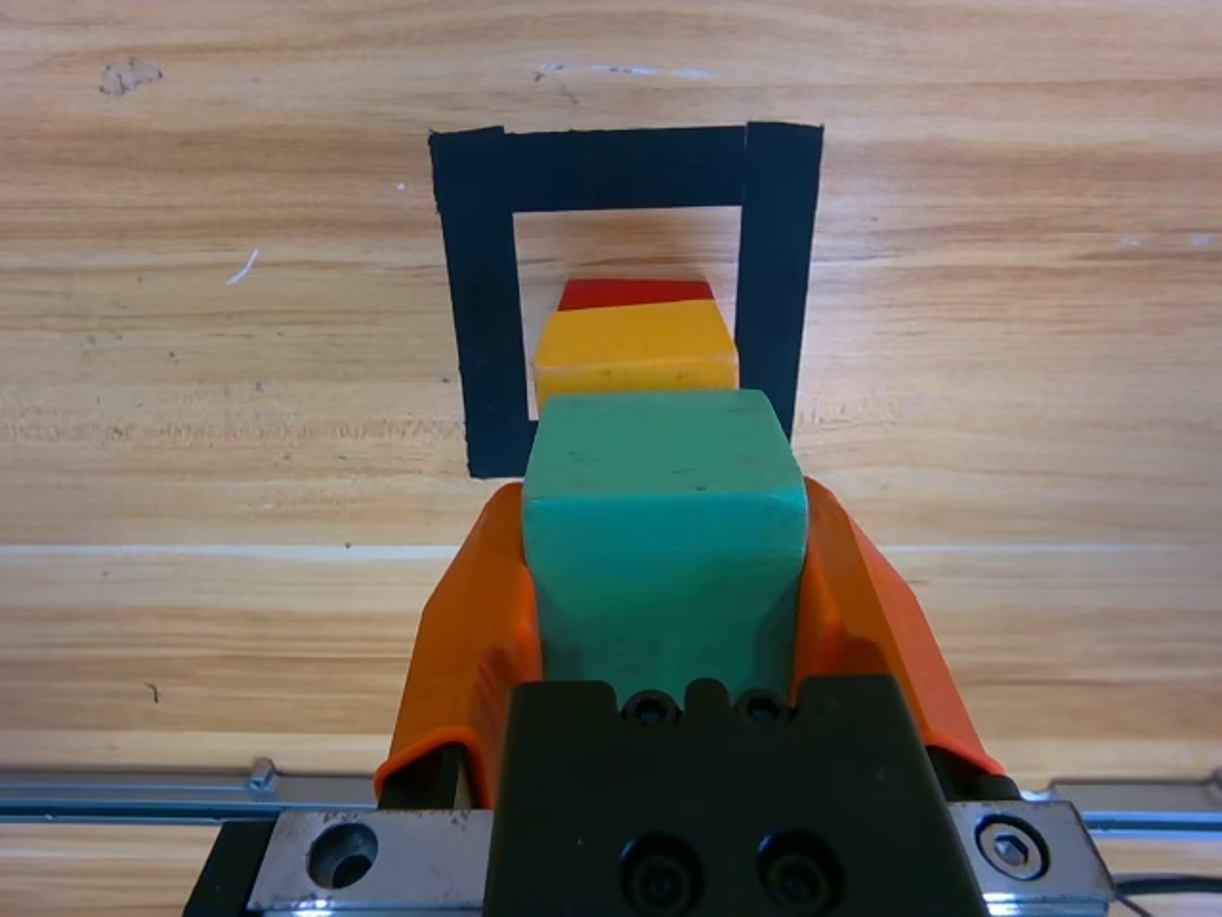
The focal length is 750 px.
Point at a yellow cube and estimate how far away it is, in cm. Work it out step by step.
Pixel: (659, 344)
Endpoints: (536, 363), (731, 340)
Apparent size = sqrt((731 - 536)**2 + (363 - 340)**2) = 196 px
True size ~ 3.8 cm
Distance = focal length * true size / apparent size = 750 * 3.8 / 196 = 14.5 cm
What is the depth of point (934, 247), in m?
0.206
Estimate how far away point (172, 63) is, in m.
0.190
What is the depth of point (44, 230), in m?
0.211
